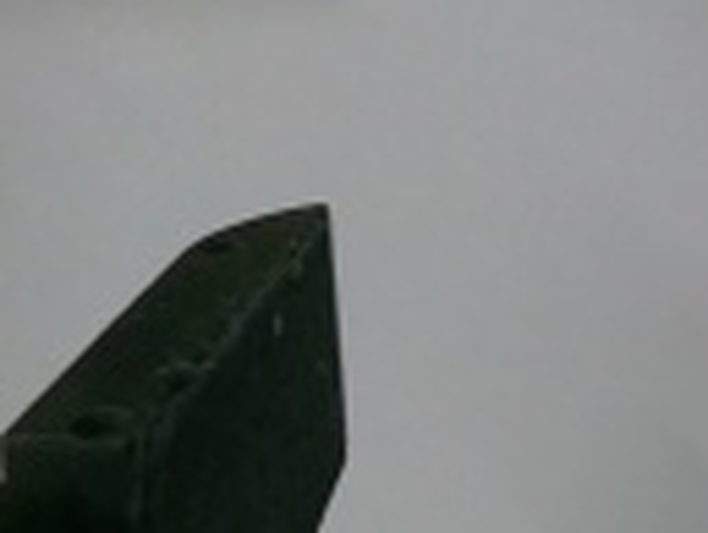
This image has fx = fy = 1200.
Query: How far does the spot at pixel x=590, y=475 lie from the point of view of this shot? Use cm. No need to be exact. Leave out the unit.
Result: 17
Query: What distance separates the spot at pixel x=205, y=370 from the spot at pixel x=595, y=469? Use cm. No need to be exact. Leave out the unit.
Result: 11
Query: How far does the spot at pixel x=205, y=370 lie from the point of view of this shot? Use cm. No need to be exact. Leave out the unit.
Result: 8
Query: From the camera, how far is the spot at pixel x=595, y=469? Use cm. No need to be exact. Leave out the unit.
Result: 17
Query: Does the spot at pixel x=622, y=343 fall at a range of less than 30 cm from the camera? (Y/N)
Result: Y
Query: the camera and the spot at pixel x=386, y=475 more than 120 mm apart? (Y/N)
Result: Y
